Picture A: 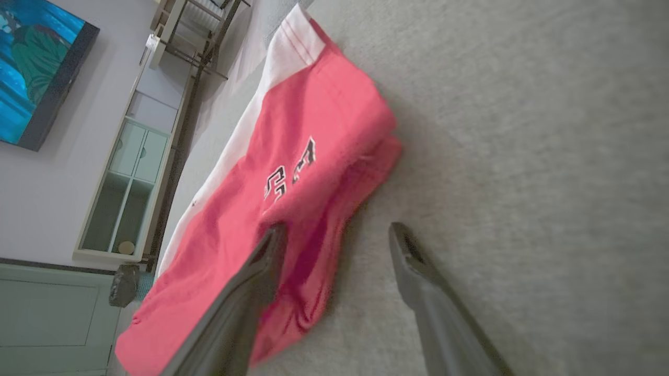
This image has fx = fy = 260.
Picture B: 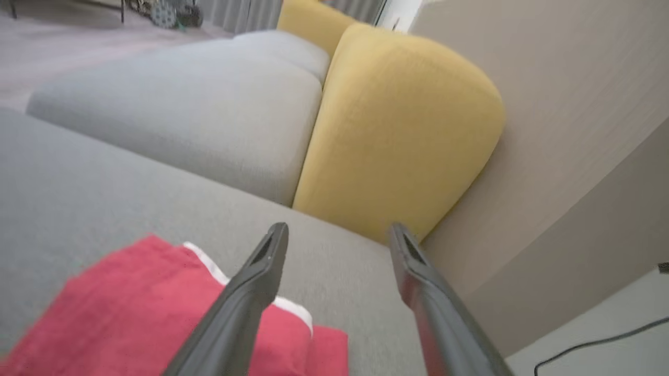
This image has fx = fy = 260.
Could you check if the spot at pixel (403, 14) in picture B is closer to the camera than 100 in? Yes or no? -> Yes.
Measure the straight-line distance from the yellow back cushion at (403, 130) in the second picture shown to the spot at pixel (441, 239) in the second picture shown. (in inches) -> 10.0 in.
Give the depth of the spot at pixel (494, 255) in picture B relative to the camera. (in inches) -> 16.2 in.
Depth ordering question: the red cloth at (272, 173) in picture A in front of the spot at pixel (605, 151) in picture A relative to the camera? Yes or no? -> No.
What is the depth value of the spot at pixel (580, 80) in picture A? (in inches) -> 2.8 in.
